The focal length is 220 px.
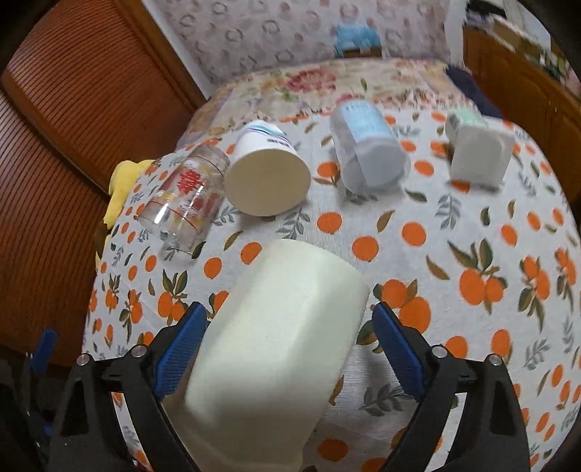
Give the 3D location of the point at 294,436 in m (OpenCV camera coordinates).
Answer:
(0.003, 0.093, 0.079)

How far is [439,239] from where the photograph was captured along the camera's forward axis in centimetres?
14.8

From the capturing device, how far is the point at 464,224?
0.144 meters

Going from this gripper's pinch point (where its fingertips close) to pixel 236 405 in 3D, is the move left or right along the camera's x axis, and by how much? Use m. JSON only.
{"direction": "left", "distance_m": 0.023}

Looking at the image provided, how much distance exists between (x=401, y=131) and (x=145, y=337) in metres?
0.363

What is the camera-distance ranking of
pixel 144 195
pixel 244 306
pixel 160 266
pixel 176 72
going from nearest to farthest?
pixel 244 306 → pixel 160 266 → pixel 144 195 → pixel 176 72

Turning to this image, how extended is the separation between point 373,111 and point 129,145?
38.45 inches

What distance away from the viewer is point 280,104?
2.668ft

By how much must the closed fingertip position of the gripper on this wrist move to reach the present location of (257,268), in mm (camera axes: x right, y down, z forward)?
(-17, -25, -17)

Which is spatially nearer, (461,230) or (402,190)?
(461,230)

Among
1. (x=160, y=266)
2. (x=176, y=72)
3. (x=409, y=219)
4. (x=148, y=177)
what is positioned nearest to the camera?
(x=409, y=219)

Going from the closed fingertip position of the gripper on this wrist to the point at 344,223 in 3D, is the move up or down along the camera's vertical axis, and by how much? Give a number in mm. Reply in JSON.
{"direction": "up", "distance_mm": 54}

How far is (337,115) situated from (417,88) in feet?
2.697

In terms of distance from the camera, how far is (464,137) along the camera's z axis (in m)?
0.125

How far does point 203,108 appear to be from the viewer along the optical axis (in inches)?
36.78

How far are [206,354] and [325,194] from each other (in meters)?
0.162

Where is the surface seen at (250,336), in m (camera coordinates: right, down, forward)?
(-0.017, 0.039, 0.090)

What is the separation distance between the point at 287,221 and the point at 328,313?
115 millimetres

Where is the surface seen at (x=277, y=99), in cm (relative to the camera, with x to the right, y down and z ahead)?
(-5.0, -64.4, 84.3)

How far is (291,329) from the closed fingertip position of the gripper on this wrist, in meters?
0.039

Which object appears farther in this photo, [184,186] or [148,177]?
[148,177]

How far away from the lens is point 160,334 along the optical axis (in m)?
0.079

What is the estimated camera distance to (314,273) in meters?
0.102

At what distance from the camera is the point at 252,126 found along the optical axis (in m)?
0.194

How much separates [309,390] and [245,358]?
0.105 ft

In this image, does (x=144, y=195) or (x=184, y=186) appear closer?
(x=184, y=186)

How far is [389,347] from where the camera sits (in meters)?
0.089
